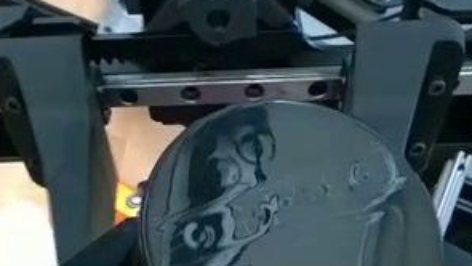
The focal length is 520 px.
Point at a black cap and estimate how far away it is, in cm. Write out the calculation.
Position in the image: (292, 250)
Endpoints: (141, 244), (440, 244)
Span in the image = 440 - 141 = 299 px
True span ≈ 4.2 cm
Depth = focal length * true span / span in the image = 520 * 4.2 / 299 = 7.3 cm
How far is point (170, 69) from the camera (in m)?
0.163
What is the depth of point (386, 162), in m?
0.078
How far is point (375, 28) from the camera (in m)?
0.140
